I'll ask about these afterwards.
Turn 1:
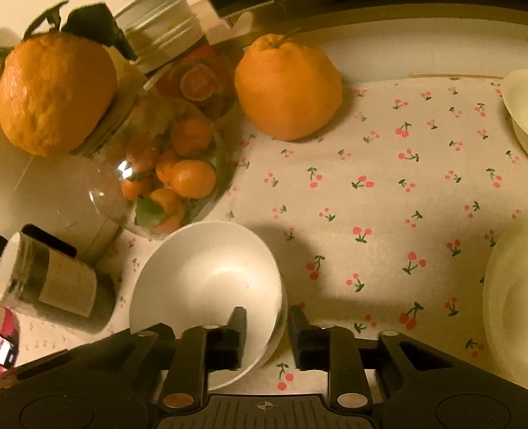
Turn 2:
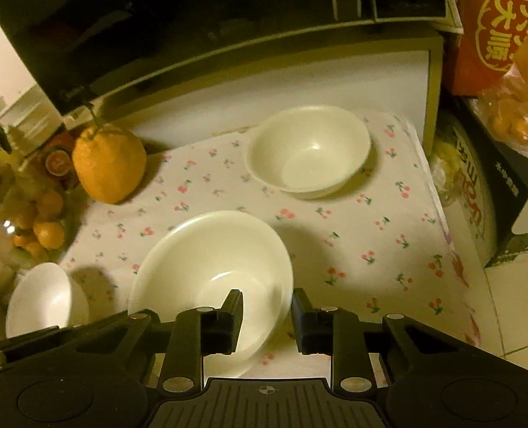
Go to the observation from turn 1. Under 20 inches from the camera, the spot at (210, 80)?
yes

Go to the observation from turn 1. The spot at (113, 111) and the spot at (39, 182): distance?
around 4.7 inches

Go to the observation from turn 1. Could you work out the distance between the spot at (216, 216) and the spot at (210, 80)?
around 5.5 inches

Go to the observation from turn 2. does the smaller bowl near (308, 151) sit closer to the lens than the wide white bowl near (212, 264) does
no

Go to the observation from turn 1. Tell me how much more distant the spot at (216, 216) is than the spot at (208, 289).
around 2.7 inches

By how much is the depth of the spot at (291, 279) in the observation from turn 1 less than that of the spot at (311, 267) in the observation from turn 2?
1.2 inches

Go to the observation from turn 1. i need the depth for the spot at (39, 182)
around 9.0 inches

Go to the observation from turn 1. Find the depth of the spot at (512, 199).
around 6.4 inches

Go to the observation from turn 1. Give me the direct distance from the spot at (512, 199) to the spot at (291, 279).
around 7.1 inches

